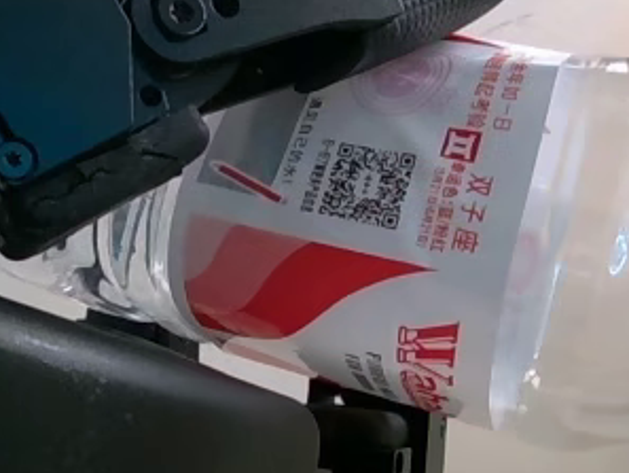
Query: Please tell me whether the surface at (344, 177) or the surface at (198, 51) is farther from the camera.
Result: surface at (344, 177)
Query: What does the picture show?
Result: A dark robotic gripper is around a clear plastic bottle lying sideways in the view, with a white and red label carrying Chinese text and a QR code.
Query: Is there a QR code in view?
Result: Yes, a black-and-white QR code is visible.
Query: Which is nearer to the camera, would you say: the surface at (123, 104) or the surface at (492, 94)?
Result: surface at (123, 104)
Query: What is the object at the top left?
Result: It is part of a dark gripper, with visible screws.
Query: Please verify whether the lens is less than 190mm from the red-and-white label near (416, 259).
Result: yes
